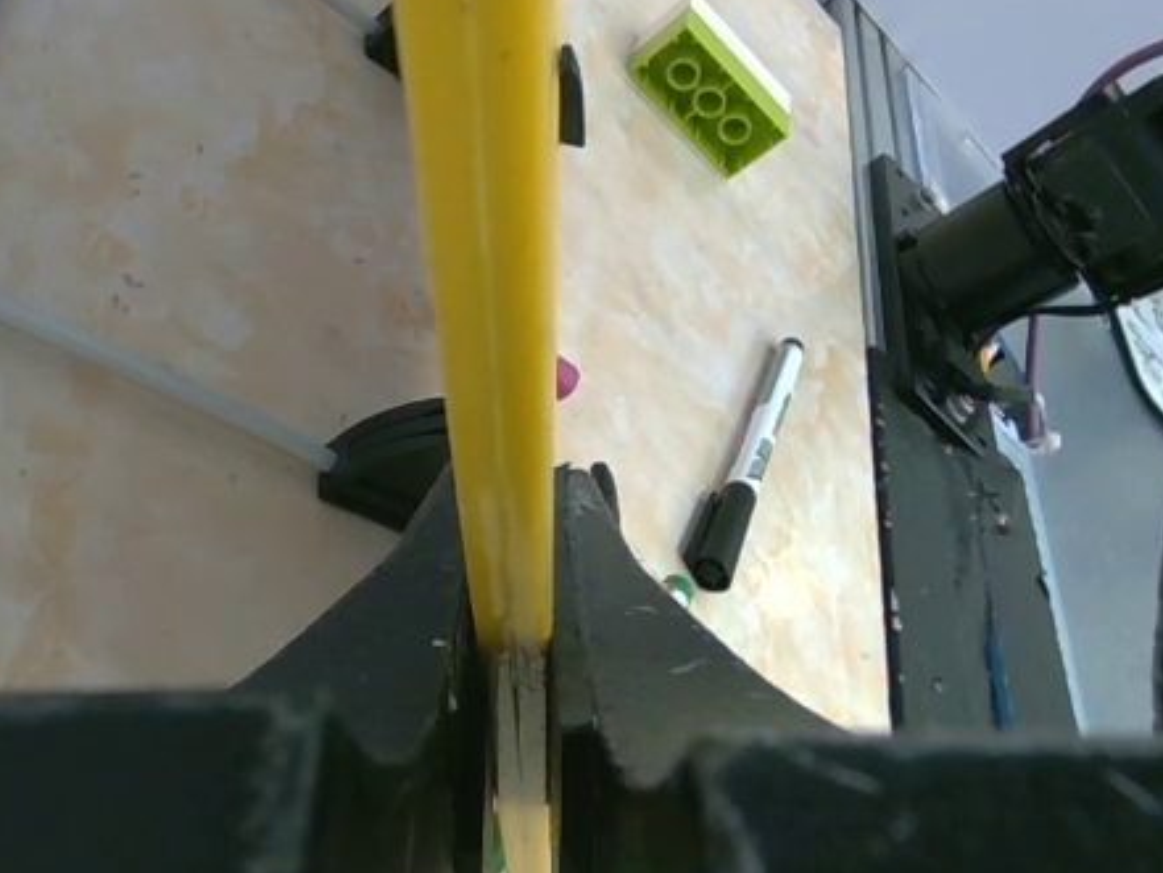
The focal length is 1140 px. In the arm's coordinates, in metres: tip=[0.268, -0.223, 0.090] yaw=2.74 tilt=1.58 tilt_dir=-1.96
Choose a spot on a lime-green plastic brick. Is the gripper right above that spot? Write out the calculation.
Lime-green plastic brick: pixel (705, 80)
Where the gripper would land: (209, 702)
Error right in the picture ≈ 0.158 m
Error up in the picture ≈ 0.306 m
Picture right, in the arm's axes = (cos(yaw), sin(yaw)) = (cos(2.74), sin(2.74)) = (-0.920, 0.391)
Picture up, in the arm's axes = (-sin(yaw), cos(yaw)) = (-0.391, -0.920)
Move = error right × picture right + error up × picture up = 0.158 × (-0.920, 0.391) + 0.306 × (-0.391, -0.920) = (-0.265, -0.220) m
Target = tip + move = (0.268, -0.223) + (-0.265, -0.220) = (0.003, -0.443) m
Length of the move = √((-0.265)² + (-0.220)²) = 0.344 m
Lined up (within 0.02 m)? 0.344 ≥ 0.02, so no
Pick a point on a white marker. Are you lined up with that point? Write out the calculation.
White marker: pixel (726, 507)
Where the gripper would land: (209, 702)
Error right in the picture ≈ 0.151 m
Error up in the picture ≈ 0.103 m
Picture right, in the arm's axes = (cos(yaw), sin(yaw)) = (cos(2.74), sin(2.74)) = (-0.920, 0.391)
Picture up, in the arm's axes = (-sin(yaw), cos(yaw)) = (-0.391, -0.920)
Move = error right × picture right + error up × picture up = 0.151 × (-0.920, 0.391) + 0.103 × (-0.391, -0.920) = (-0.179, -0.036) m
Target = tip + move = (0.268, -0.223) + (-0.179, -0.036) = (0.089, -0.259) m
Length of the move = √((-0.179)² + (-0.036)²) = 0.183 m
Lined up (within 0.02 m)? 0.183 ≥ 0.02, so no
